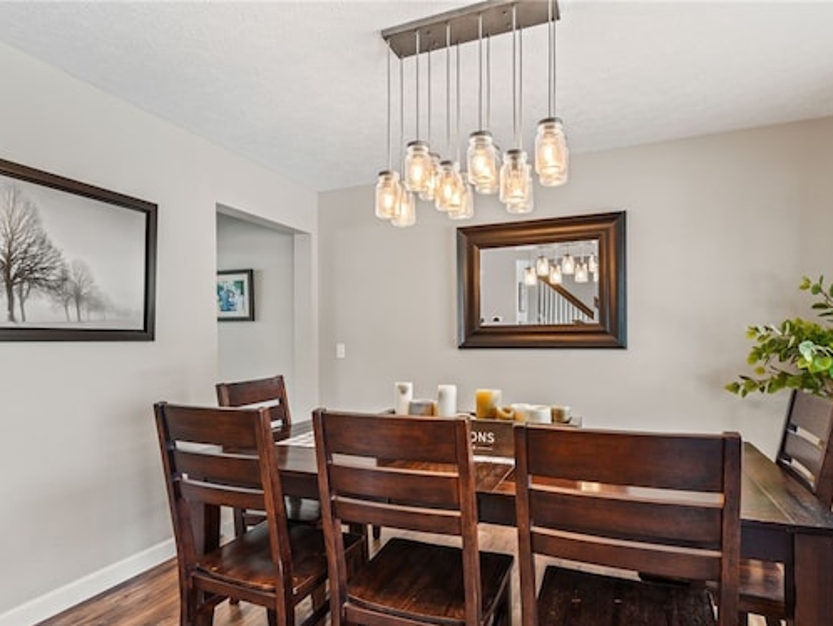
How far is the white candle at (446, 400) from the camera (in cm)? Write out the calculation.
Opposite edges: (447, 384), (446, 417)
Physical size ≈ 15.3 cm
Size in the image = √((447 − 446)² + (417 − 384)²) = 33 px
Focal length ≈ 500 px
Depth = focal length × physical size / size in the image = 500 × 15.3 / 33 = 231.8 cm
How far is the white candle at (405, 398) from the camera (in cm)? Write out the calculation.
Opposite edges: (403, 381), (403, 415)
Physical size ≈ 16.3 cm
Size in the image = 415 − 381 = 34 px
Depth = focal length × physical size / size in the image = 500 × 16.3 / 34 = 239.7 cm
